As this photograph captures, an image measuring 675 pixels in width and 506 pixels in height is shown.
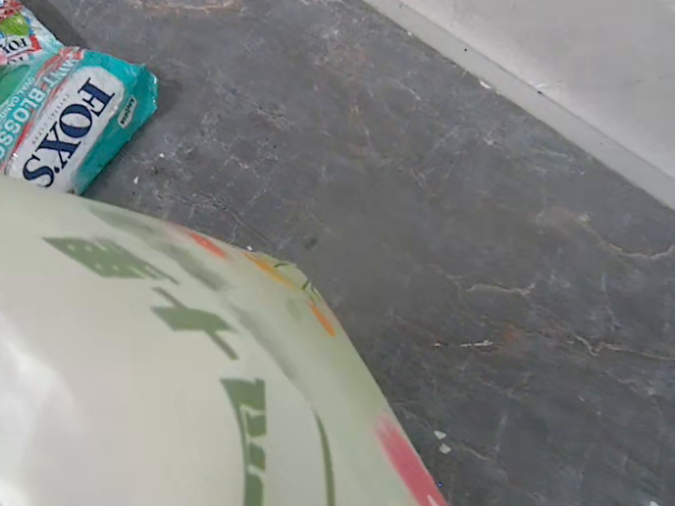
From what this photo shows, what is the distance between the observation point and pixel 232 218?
406mm

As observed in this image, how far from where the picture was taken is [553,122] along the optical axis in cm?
47.3

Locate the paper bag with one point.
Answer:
(109, 403)

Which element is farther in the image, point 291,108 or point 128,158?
point 291,108

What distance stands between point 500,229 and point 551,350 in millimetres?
74

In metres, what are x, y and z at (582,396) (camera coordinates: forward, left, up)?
(0.384, -0.128, -0.074)

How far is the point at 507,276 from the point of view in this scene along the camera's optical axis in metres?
0.41

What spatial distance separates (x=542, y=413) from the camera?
14.83 inches

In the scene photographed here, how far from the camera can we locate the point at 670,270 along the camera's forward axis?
1.403ft

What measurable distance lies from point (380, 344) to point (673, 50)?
231 millimetres

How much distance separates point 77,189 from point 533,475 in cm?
29.8

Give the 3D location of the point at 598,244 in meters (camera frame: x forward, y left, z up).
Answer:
(0.430, -0.150, 0.003)

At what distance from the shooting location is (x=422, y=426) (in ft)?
1.19

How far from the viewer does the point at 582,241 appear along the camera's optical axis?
1.408ft

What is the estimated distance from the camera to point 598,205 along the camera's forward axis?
442 millimetres

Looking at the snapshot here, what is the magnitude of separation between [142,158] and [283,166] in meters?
0.09
